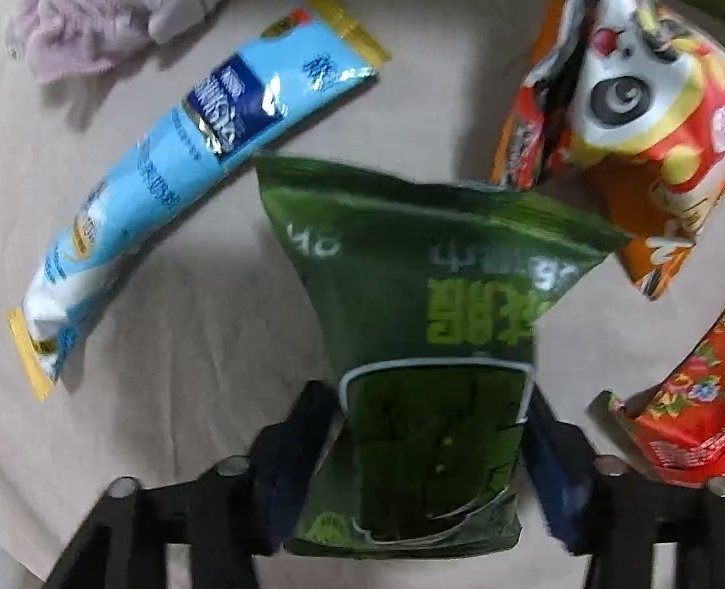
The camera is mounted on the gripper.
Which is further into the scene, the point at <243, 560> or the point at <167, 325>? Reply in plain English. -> Between the point at <243, 560> and the point at <167, 325>, the object deeper in the scene is the point at <167, 325>.
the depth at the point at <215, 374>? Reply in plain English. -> The point at <215, 374> lies at roughly 0.175 m from the camera.
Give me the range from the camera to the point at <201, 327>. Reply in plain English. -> The camera is separated from the point at <201, 327> by 0.173 m.
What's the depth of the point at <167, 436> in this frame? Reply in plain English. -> The distance from the camera to the point at <167, 436> is 0.184 m.
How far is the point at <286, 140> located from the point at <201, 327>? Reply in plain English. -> The 3D distance between the point at <286, 140> and the point at <201, 327> comes to 0.090 m.
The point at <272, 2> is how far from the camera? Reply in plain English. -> From the viewpoint of this photo, the point at <272, 2> is 0.147 m away.
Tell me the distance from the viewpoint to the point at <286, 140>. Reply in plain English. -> The scene depth at the point at <286, 140> is 0.157 m.
